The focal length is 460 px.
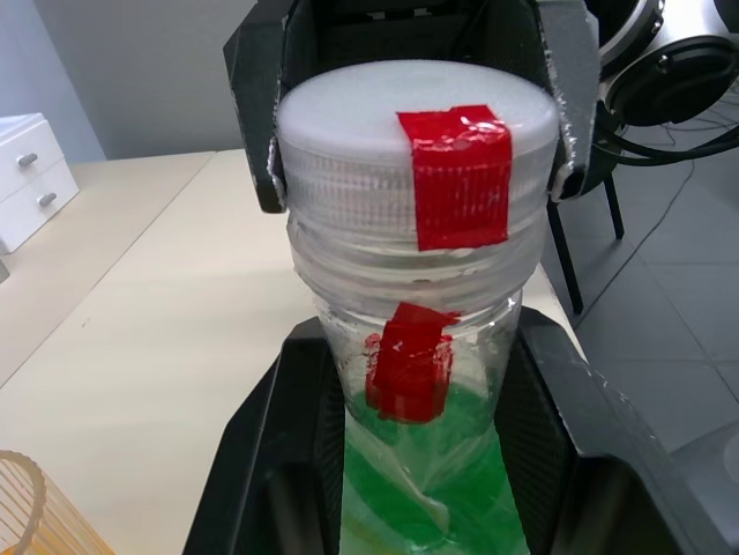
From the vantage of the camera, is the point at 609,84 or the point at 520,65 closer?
the point at 520,65

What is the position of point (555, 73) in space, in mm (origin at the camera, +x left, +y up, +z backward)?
(-27, 29, -67)

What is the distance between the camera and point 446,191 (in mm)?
53

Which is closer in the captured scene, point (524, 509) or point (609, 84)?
point (524, 509)

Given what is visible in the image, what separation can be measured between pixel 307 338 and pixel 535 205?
0.039m

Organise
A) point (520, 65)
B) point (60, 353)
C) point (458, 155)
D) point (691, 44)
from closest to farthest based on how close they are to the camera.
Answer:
point (458, 155) → point (520, 65) → point (691, 44) → point (60, 353)

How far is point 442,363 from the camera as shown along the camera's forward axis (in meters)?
0.064

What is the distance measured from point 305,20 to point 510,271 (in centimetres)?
6.7

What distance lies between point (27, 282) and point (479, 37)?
0.487 metres

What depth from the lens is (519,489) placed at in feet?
0.230

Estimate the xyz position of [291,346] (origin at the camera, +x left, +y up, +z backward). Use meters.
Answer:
(0.013, -0.012, -0.072)

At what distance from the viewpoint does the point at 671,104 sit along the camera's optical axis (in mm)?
238

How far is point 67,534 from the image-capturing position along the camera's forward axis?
0.461 feet

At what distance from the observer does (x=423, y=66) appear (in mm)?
67

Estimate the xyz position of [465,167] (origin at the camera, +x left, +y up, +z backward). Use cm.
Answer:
(-1.1, 1.2, -5.2)

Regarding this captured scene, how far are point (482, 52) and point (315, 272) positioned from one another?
0.069 m

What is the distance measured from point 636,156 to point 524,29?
0.259 m

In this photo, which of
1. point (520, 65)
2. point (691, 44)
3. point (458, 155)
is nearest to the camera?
point (458, 155)

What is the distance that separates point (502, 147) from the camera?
2.08 inches

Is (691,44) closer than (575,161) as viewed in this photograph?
No

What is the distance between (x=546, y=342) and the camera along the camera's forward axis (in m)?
0.069

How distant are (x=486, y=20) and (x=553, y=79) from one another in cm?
4.0

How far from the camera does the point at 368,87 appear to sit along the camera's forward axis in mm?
63
